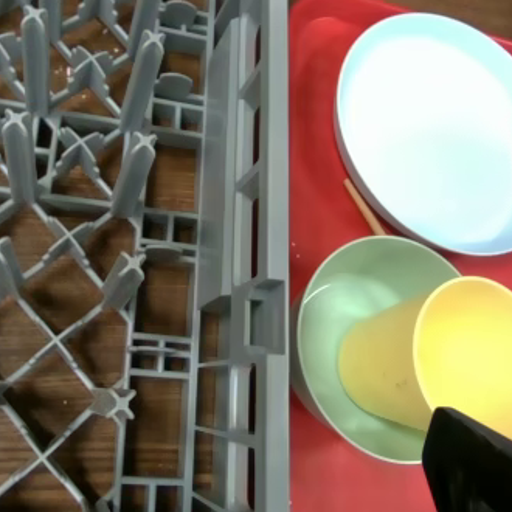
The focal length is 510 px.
Input: Which way should the gripper move sideways to back away from the yellow cup @ 484,362, right or left, from the camera's view?
Output: left
Input: From the wrist camera's view, on which side of the gripper, left or right, could another object sit without sharing the yellow cup @ 484,362's side?
Output: left
